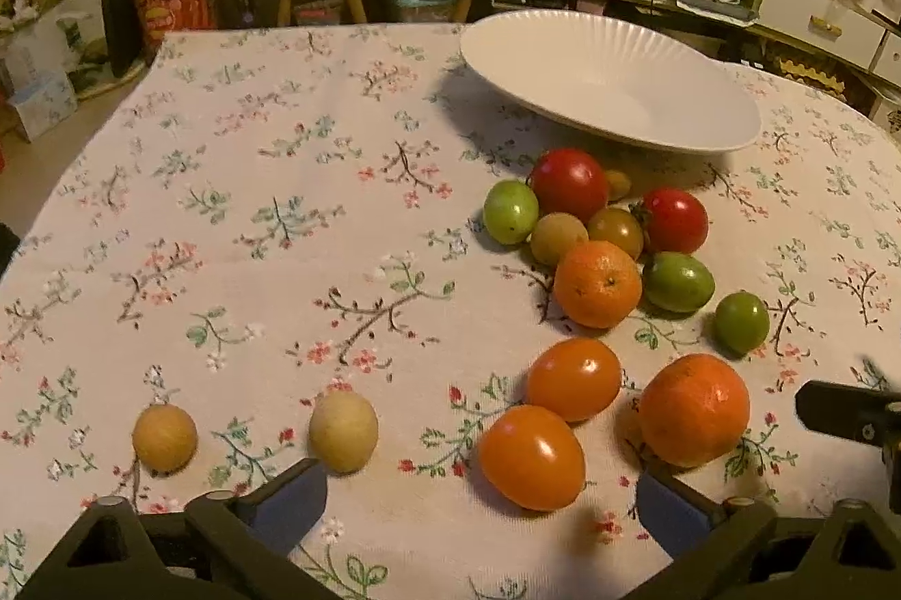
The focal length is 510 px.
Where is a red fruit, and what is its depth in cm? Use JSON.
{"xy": [565, 178], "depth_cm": 23.5}
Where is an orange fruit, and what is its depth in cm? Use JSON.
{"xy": [596, 286], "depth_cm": 19.8}
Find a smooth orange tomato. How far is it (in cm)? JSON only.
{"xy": [531, 456], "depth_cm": 15.7}
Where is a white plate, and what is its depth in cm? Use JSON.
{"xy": [607, 76], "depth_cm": 34.0}
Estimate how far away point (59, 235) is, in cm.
22.6
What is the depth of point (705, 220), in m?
0.231
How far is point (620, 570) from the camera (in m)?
0.159
